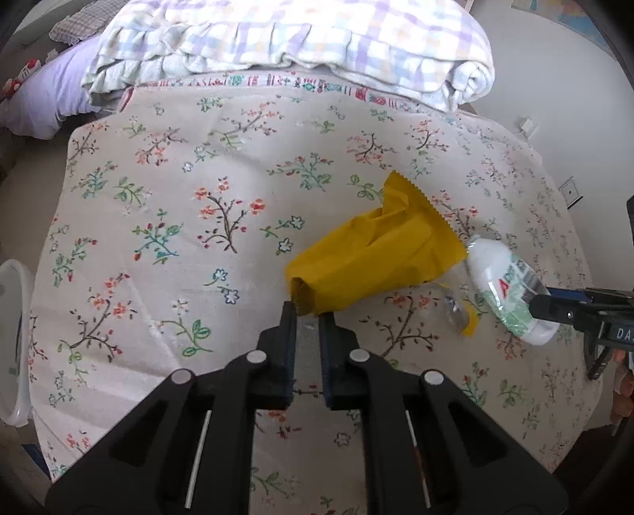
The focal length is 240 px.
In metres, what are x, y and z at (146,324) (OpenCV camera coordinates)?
(-0.095, 0.044, 0.116)

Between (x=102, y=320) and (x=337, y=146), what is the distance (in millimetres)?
232

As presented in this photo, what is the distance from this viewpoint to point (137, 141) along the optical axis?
0.180m

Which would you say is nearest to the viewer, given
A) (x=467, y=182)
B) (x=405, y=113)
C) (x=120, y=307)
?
(x=120, y=307)

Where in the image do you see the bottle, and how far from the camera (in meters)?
(505, 288), 0.134 meters

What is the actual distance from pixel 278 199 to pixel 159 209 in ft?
0.291

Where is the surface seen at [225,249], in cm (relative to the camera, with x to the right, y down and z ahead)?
(-5.1, 0.0, 14.7)

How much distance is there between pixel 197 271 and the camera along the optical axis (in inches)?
5.42

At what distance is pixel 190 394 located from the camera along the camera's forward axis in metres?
0.058

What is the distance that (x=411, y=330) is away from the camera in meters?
0.139

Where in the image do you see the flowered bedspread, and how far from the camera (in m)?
(222, 166), 0.177 m

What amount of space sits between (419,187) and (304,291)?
16.0 cm

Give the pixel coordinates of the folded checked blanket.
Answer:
[300,35]

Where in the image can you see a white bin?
(12,340)

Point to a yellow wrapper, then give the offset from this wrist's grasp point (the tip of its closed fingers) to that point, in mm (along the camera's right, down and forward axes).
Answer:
(372, 258), offset (31, -31, -20)

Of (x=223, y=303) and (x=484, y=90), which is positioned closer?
(x=223, y=303)

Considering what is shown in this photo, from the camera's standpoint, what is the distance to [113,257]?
0.426 feet

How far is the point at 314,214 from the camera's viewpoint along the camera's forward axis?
0.169 metres

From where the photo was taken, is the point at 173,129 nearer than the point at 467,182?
Yes

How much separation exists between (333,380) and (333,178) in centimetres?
15.5

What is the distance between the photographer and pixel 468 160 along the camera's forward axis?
23.9 cm

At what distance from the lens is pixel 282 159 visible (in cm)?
19.0
